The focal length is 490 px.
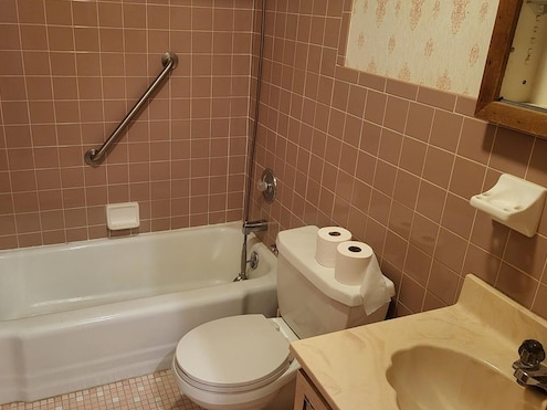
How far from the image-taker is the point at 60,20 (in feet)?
6.74

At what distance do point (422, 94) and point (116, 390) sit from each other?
1.65 meters

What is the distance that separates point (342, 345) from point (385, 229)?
566mm

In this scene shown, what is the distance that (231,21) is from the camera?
7.71 feet

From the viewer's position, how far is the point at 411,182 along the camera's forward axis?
4.88 ft

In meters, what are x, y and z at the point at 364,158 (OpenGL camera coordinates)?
(0.31, 0.16, -1.69)

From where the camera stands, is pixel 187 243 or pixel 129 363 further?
pixel 187 243

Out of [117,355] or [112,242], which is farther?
[112,242]

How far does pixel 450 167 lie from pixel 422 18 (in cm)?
43

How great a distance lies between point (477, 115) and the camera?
122 cm

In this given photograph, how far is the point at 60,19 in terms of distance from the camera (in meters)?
2.05

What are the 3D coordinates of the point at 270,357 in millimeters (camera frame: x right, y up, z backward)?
(-12, -521, -1684)

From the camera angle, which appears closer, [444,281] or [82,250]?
[444,281]

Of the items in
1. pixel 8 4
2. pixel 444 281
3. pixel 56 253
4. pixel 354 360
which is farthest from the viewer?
pixel 56 253

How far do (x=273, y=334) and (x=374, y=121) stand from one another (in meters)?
0.83

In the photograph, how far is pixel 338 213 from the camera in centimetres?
186

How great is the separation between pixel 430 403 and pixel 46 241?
1944mm

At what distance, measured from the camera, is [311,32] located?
192 centimetres

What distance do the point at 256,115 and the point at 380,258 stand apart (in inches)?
43.9

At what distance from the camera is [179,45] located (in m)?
2.30

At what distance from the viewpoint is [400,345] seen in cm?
118

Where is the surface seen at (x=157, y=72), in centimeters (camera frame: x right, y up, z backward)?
(-55, 63, -230)

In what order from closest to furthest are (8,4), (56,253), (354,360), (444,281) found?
(354,360) < (444,281) < (8,4) < (56,253)
